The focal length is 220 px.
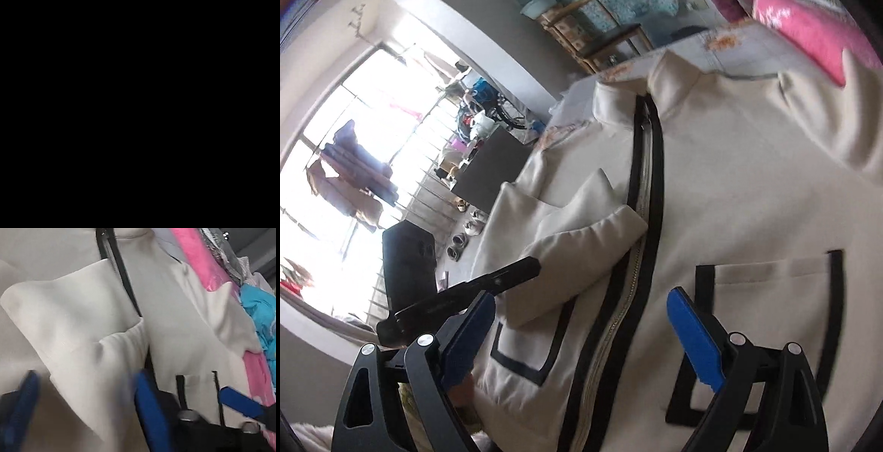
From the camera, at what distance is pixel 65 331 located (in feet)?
0.424

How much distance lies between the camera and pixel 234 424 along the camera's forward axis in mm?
321

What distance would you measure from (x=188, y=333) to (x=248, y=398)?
136 millimetres

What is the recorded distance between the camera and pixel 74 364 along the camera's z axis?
116mm

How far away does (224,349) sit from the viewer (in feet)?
1.289

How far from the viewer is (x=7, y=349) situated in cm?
11.5

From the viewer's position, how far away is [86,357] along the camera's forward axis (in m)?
0.119

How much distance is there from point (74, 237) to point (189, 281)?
272mm

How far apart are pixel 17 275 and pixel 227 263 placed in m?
0.771

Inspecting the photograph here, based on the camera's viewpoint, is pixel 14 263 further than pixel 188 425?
Yes

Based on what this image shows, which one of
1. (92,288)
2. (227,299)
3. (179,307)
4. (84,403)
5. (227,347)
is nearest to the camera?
(84,403)

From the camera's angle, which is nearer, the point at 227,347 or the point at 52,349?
the point at 52,349

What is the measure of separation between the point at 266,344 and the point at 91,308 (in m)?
0.953

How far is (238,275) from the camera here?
99.5 cm

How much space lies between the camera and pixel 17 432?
0.221 ft

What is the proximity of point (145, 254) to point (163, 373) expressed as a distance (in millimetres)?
206

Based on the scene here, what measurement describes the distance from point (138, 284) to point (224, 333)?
22.0 cm

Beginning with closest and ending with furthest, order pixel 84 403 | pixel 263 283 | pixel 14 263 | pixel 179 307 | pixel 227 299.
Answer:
pixel 84 403 < pixel 14 263 < pixel 179 307 < pixel 227 299 < pixel 263 283

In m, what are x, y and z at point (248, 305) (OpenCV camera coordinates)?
(0.494, -0.138, 0.870)

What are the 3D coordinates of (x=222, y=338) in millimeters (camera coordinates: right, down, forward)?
(165, -1, 402)

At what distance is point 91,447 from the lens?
12.4 cm

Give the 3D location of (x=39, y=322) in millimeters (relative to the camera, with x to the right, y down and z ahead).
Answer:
(-61, -11, 126)

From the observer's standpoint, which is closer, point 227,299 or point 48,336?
point 48,336
